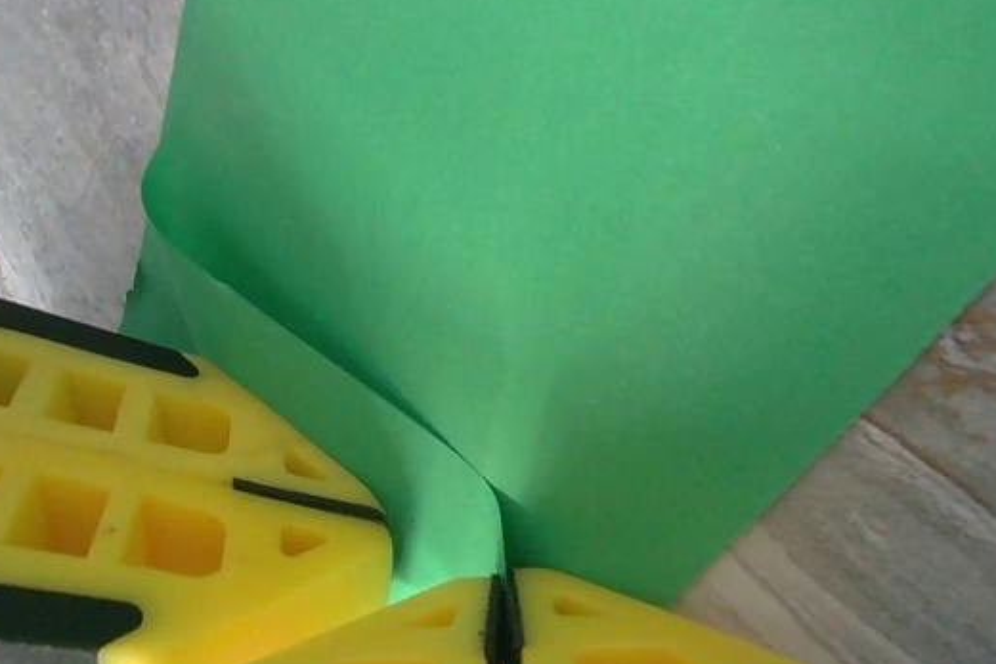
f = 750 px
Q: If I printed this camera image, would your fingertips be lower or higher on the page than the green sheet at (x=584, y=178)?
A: Lower
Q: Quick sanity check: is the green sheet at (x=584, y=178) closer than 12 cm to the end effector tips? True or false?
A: True
